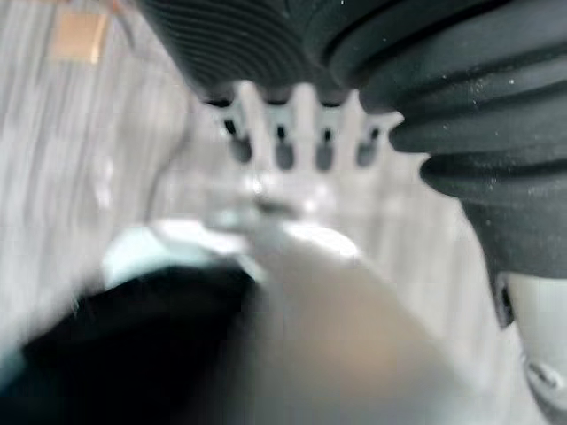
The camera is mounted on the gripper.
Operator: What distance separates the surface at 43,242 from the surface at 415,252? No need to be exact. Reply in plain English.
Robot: approx 81 cm
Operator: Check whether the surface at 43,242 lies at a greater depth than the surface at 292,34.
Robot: yes
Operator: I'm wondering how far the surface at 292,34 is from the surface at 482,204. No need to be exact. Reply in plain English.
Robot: ~6 cm
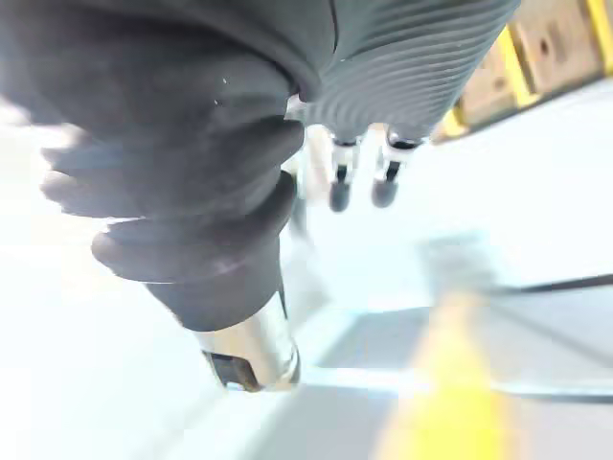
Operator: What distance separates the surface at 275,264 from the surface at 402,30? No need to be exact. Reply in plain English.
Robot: approx 8 cm
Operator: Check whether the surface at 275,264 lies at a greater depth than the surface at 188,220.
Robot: yes
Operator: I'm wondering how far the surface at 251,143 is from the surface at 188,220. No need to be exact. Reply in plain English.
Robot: ~2 cm
